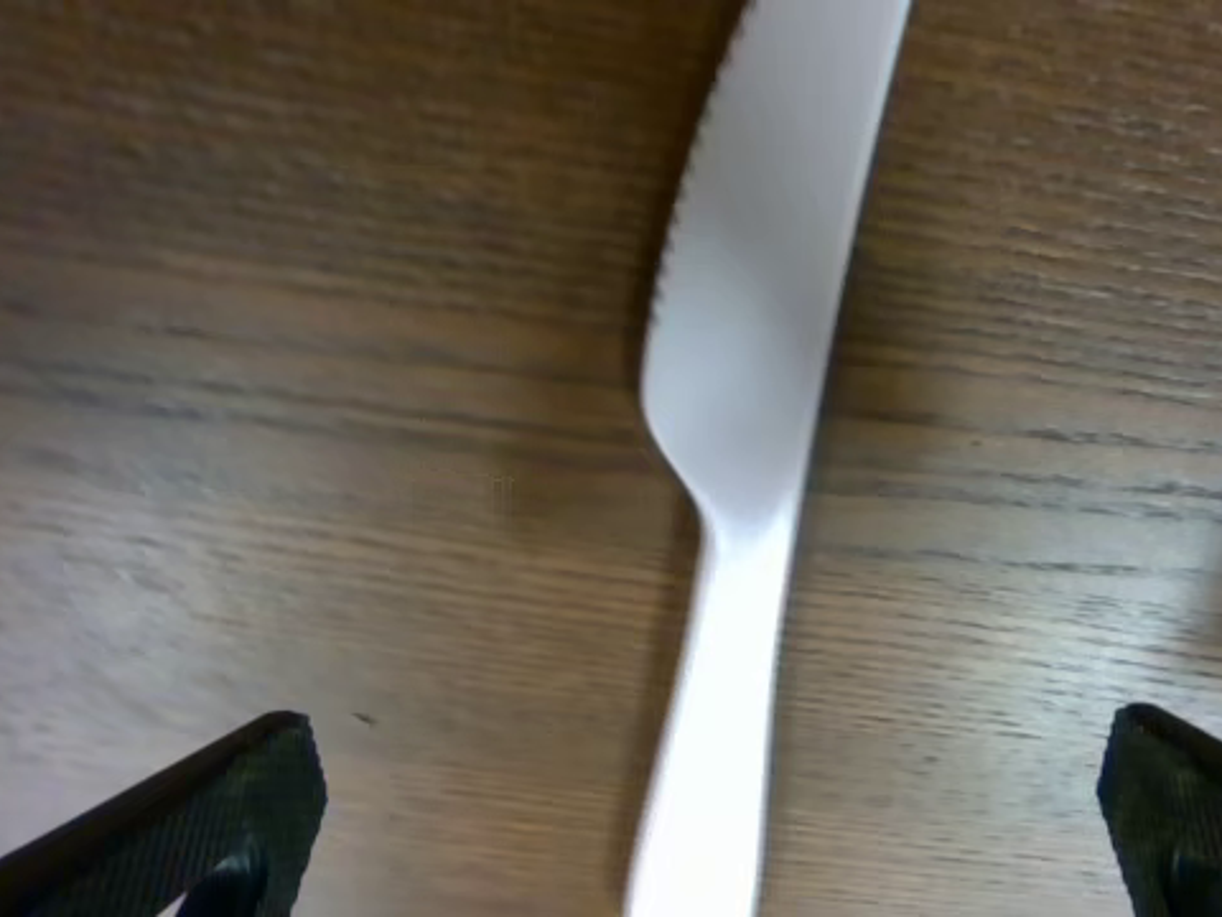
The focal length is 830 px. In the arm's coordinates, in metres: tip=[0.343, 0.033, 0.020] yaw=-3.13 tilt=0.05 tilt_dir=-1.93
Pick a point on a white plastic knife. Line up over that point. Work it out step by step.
White plastic knife: pixel (762, 225)
Going straight down, the gripper lands at: (709, 598)
Error right in the image ~ 0.006 m
Error up in the image ~ 0.055 m
Image right, in the arm's axes = (cos(yaw), sin(yaw)) = (cos(-3.13), sin(-3.13)) = (-1.000, -0.012)
Image up, in the arm's axes = (-sin(yaw), cos(yaw)) = (0.012, -1.000)
Move = error right * image right + error up * image up = 0.006 * (-1.000, -0.012) + 0.055 * (0.012, -1.000) = (-0.005, -0.055) m
Target = tip + move = (0.343, 0.033) + (-0.005, -0.055) = (0.338, -0.022) m
Distance to move = sqrt((-0.005)**2 + (-0.055)**2) = 0.055 m
Lined up before moving (within 0.02 m)? 0.055 >= 0.02, so no
